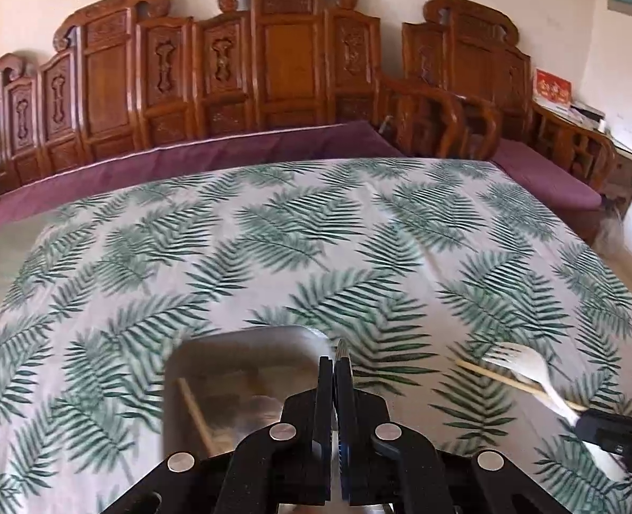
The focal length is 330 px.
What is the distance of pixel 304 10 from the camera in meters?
0.963

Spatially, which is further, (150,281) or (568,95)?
(568,95)

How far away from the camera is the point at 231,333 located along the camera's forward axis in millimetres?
231

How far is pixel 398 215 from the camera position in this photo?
45.8 cm

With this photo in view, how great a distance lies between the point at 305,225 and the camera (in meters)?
0.431

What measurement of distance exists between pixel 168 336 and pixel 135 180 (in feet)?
2.417

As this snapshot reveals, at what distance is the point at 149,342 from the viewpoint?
0.924 feet

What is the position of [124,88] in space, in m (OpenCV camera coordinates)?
(-0.723, -0.648, 0.956)

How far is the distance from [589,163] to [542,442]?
1.318m

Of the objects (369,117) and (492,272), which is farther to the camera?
(369,117)

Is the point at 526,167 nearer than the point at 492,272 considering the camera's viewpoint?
No

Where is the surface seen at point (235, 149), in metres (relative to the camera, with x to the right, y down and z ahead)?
(-0.256, -0.342, 0.973)

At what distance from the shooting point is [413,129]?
901 millimetres

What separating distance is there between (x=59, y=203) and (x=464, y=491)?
1130mm

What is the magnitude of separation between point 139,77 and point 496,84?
1.486m

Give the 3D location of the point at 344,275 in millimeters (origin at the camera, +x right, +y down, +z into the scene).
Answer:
(31, 20, 359)

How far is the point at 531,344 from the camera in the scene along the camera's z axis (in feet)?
0.919

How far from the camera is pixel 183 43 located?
0.940m

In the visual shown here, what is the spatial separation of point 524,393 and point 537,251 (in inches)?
10.28

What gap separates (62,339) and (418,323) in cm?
38.8

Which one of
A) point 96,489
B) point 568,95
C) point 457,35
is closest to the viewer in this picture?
point 96,489

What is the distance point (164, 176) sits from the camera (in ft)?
2.765

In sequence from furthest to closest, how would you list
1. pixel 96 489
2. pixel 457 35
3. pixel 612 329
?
pixel 457 35, pixel 612 329, pixel 96 489
